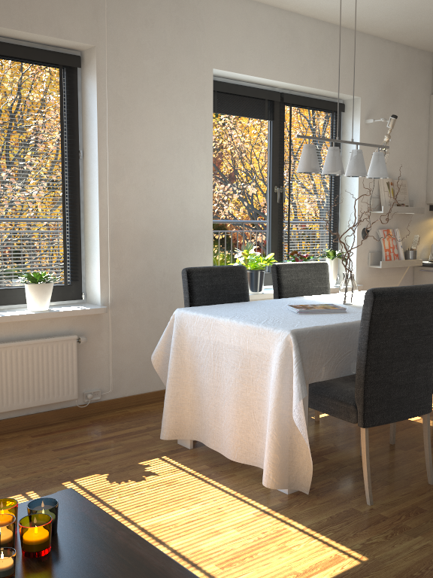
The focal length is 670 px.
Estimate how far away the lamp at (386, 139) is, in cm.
560.3
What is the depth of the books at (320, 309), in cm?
359.5
